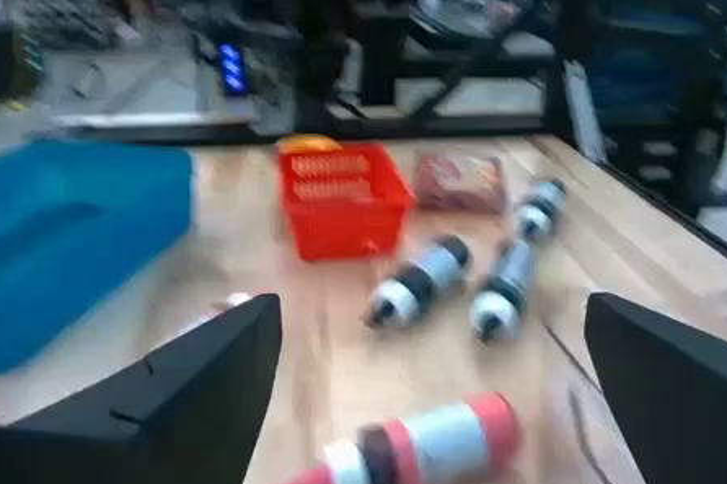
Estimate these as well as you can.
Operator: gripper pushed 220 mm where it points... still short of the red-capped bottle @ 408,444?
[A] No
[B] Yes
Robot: A
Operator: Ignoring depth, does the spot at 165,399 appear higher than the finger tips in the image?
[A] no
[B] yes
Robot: A
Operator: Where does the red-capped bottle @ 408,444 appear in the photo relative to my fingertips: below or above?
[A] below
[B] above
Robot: A
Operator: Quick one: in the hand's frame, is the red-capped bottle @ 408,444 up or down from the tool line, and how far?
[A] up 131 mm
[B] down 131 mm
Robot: B
